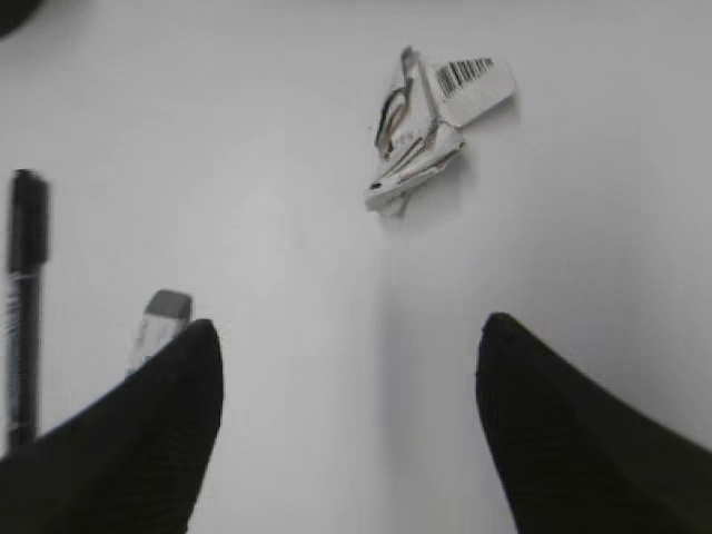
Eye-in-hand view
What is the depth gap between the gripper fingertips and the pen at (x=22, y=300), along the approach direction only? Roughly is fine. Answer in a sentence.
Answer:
To be level with the pen at (x=22, y=300), the gripper must still advance 0.10 metres.
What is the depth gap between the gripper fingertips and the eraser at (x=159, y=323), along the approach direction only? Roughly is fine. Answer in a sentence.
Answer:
To be level with the eraser at (x=159, y=323), the gripper must still advance 0.09 metres.
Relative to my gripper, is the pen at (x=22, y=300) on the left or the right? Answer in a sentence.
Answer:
For alignment with the pen at (x=22, y=300), the direction of travel is left.
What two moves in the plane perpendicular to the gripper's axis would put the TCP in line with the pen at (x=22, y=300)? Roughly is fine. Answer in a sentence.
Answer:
To center the pen at (x=22, y=300) on the tool axis, the gripper moves 0.13 metres to the left and 0.04 metres down.
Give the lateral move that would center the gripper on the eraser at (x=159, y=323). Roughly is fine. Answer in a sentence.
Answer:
The lateral move that lines the hand up with the eraser at (x=159, y=323) is 0.08 metres to the left.
